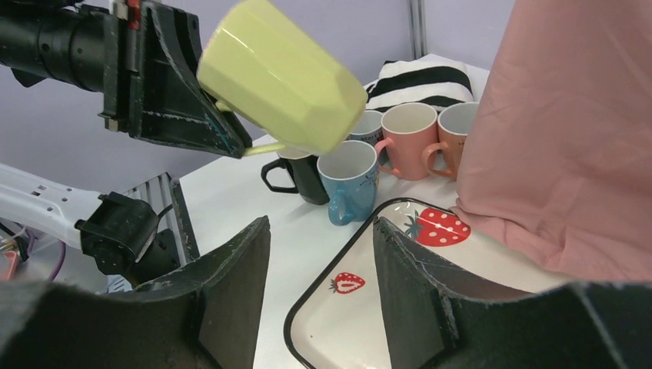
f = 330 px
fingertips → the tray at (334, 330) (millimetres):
278
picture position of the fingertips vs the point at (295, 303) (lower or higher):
higher
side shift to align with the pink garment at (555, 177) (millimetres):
right by 267
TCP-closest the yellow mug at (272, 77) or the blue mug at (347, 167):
yellow mug
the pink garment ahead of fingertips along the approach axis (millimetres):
166
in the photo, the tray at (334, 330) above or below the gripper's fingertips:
below
